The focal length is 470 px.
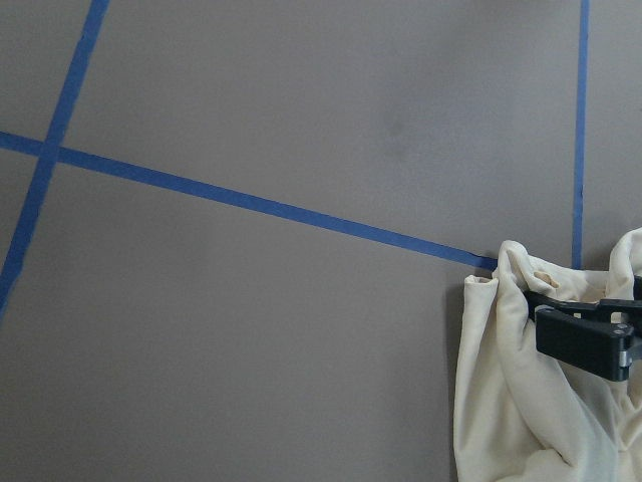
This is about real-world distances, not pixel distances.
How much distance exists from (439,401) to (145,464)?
7.79 inches

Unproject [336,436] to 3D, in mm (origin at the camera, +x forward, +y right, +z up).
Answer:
(308, 10, -127)

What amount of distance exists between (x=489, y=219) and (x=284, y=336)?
189 mm

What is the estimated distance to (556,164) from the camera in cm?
40.3

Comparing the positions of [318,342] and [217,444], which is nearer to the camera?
[217,444]

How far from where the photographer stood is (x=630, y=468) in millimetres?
359

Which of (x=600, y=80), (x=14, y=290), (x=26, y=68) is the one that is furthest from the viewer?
(x=600, y=80)

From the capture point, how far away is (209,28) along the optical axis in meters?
0.33

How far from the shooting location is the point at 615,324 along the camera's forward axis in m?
0.29

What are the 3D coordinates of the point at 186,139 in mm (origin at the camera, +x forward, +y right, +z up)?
(309, -90, 69)

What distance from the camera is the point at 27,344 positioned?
10.38 inches

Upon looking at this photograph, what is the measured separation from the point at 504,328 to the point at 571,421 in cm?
7.3

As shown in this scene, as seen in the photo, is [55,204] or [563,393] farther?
[563,393]

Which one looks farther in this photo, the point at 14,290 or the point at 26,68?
the point at 26,68

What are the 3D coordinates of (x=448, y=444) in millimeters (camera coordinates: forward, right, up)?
(331, 90, -142)

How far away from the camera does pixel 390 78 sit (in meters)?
0.37

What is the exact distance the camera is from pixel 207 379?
0.951 ft

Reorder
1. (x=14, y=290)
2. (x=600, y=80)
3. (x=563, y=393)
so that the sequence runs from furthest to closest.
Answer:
1. (x=600, y=80)
2. (x=563, y=393)
3. (x=14, y=290)

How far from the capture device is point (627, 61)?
0.45 m

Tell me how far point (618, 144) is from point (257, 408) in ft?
1.29

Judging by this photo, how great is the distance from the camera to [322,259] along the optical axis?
1.066 feet

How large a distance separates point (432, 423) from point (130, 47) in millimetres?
329

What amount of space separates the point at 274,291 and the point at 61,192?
0.471 ft
